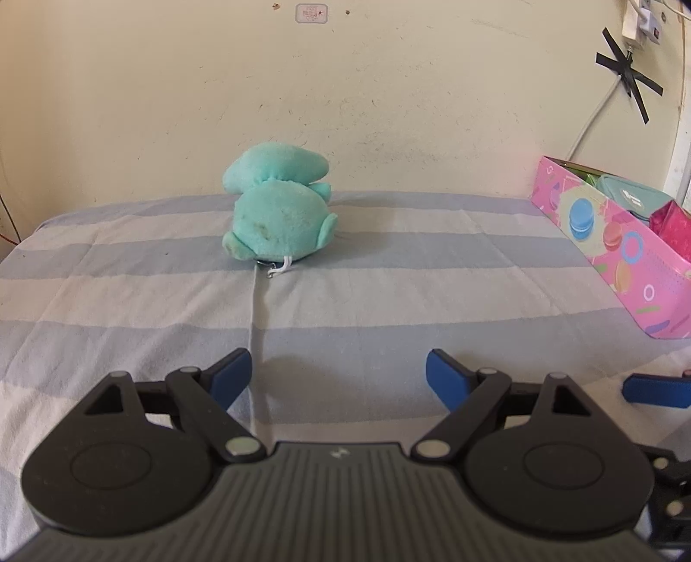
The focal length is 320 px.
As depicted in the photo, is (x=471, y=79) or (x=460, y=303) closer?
(x=460, y=303)

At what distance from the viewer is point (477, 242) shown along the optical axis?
10.75 inches

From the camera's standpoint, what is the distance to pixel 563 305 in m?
0.199

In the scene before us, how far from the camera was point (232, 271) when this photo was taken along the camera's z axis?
0.230m

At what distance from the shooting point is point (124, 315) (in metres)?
0.186

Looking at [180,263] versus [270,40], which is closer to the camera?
[180,263]

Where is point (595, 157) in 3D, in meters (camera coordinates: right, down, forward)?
(0.420, -0.196, 0.370)

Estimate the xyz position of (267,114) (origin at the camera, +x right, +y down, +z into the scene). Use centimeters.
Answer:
(-7.9, -18.4, 32.4)

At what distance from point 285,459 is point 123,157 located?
1.380 ft

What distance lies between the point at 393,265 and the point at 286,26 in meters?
0.278

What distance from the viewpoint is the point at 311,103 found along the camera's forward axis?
0.322 meters

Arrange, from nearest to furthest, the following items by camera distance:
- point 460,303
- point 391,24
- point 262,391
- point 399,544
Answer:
point 399,544, point 262,391, point 460,303, point 391,24

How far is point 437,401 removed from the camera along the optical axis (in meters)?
0.144

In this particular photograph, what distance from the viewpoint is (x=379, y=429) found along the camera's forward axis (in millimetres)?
133

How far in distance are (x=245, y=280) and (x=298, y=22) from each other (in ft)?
0.916

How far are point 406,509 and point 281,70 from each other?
1.224 feet

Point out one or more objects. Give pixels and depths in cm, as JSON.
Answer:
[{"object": "striped sheet", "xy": [389, 277], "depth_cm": 22.6}]

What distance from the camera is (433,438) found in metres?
0.062
